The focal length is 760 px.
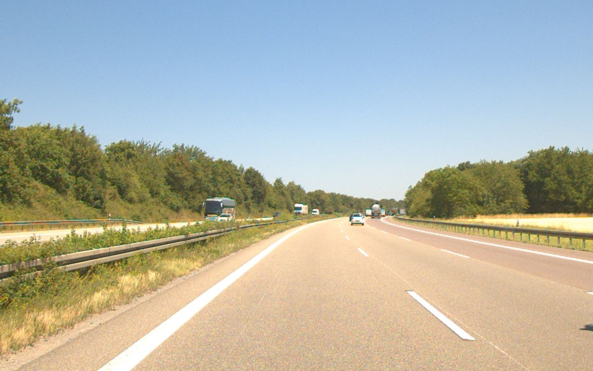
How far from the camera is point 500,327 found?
10225 millimetres

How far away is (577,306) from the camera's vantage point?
12.7 meters

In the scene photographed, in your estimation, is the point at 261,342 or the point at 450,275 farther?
the point at 450,275

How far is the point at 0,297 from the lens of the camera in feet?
34.6

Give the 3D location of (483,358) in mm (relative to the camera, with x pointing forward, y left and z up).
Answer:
(8015, -2010, -1769)

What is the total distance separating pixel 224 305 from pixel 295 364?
4.99m

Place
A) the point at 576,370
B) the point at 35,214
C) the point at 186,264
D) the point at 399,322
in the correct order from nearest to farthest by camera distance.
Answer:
the point at 576,370, the point at 399,322, the point at 186,264, the point at 35,214

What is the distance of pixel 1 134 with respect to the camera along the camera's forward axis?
69.2 metres

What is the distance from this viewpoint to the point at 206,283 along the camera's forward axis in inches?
641

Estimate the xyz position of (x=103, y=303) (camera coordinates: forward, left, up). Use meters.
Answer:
(12.44, 3.14, -1.83)

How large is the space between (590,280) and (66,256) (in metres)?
11.8

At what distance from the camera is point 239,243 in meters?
34.3

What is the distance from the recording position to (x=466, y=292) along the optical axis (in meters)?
14.9

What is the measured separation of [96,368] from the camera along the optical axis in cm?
746

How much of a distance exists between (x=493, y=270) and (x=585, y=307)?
840 centimetres

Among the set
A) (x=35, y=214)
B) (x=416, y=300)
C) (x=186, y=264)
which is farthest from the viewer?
(x=35, y=214)

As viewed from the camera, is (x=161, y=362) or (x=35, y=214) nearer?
(x=161, y=362)

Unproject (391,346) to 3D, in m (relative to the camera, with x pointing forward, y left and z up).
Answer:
(8.61, -1.09, -1.76)

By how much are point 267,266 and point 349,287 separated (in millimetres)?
6165

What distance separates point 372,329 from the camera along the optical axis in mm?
9974

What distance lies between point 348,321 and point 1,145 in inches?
2455

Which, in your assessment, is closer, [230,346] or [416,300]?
[230,346]

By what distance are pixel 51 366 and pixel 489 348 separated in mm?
4782
